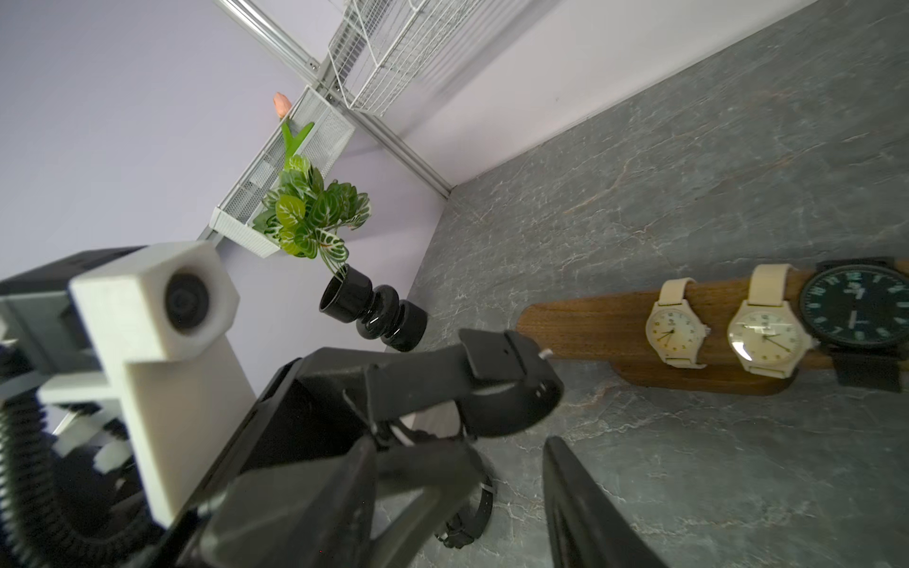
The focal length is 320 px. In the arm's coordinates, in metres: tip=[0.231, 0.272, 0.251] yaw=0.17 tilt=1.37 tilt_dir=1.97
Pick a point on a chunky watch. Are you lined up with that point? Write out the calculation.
Chunky watch: at (768, 336)
Spot straight below the gripper: (731, 554)
Error right in the picture ≈ 0.084 m
Error up in the picture ≈ 0.071 m
Picture right, in the arm's axes = (cos(yaw), sin(yaw)) = (cos(0.17), sin(0.17)) = (0.986, 0.169)
Picture up, in the arm's axes = (-sin(yaw), cos(yaw)) = (-0.169, 0.986)
Move = error right × picture right + error up × picture up = 0.084 × (0.986, 0.169) + 0.071 × (-0.169, 0.986) = (0.071, 0.084) m
Goal = tip + move = (0.231, 0.272) + (0.071, 0.084) = (0.302, 0.356) m
Length of the move = √(0.071² + 0.084²) = 0.110 m
Lined up (within 0.02 m)? 0.110 ≥ 0.02, so no
